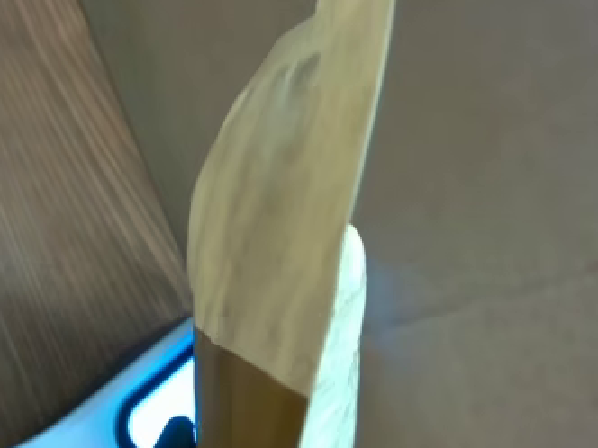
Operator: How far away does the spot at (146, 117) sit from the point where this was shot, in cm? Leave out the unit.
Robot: 37.3
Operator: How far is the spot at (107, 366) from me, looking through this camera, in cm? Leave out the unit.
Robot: 29.3
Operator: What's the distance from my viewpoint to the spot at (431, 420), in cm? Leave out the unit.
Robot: 27.7
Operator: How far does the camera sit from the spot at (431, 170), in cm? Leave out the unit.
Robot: 26.1
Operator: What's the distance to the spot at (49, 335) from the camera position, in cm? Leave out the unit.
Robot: 27.7
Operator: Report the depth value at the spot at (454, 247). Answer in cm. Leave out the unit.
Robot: 25.9
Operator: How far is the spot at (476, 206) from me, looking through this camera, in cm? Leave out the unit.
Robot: 25.1
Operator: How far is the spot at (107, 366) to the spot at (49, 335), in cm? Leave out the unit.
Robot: 3.4
